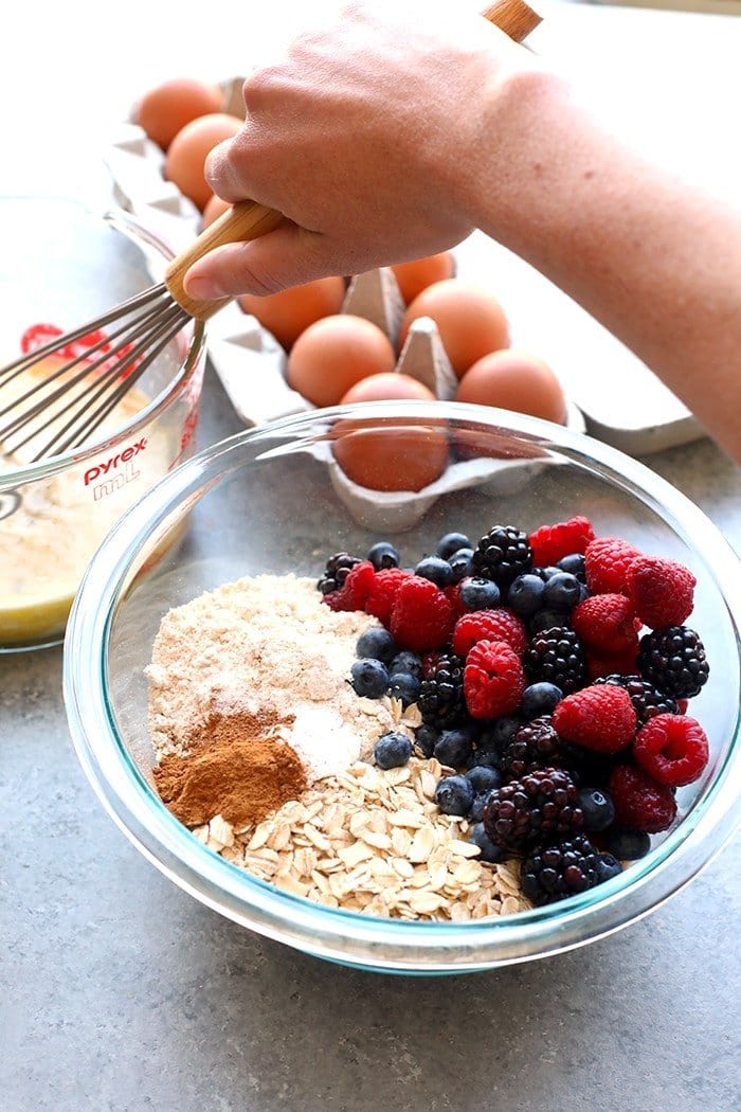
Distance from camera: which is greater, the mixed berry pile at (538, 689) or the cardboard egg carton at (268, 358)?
the cardboard egg carton
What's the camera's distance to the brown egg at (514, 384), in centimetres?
It's roughly 72.2 centimetres from the lens.
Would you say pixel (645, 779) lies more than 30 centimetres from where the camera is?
Yes.
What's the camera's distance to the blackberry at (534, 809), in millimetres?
567 millimetres or so.
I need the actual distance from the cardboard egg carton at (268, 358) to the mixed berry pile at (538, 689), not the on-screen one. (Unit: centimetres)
It comes to 22.1 centimetres.
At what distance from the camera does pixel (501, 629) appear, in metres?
It's 0.619 metres away.
